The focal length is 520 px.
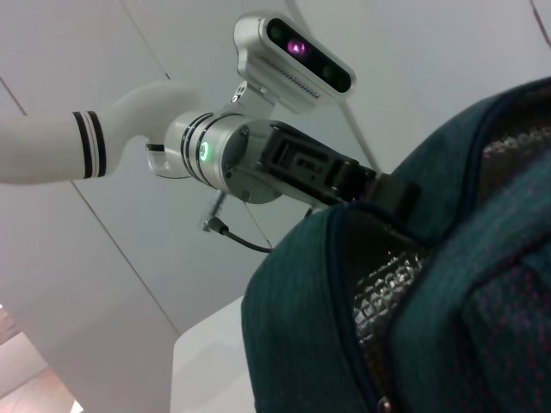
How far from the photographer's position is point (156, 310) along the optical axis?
4.916ft

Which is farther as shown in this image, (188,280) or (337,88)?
(188,280)

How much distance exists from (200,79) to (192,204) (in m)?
0.333

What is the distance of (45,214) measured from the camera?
1.370 m

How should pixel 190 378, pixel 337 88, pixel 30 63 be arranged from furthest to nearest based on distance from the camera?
1. pixel 30 63
2. pixel 190 378
3. pixel 337 88

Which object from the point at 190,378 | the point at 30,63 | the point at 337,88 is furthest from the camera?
the point at 30,63

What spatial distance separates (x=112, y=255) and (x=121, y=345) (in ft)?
0.918

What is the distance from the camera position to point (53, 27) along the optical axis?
126.4cm

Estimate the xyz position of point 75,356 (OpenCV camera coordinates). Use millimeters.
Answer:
(-586, 422, 1496)

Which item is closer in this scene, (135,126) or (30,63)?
(135,126)

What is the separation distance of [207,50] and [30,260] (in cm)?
72.1

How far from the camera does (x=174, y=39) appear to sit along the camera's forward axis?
4.294 ft

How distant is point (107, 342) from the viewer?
4.920 ft

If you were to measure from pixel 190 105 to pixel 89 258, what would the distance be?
1.079 m

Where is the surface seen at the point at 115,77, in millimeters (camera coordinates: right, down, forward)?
(-415, -330, 1317)

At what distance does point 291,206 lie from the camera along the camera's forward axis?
1478 mm

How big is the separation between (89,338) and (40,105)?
653 millimetres

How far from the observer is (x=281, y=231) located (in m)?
1.496

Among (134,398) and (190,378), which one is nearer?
(190,378)

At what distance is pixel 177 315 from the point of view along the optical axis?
1.515m

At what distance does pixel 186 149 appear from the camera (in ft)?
1.295

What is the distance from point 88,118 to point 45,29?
987mm

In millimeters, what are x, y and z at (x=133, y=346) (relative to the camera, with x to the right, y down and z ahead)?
(-427, 400, 1521)
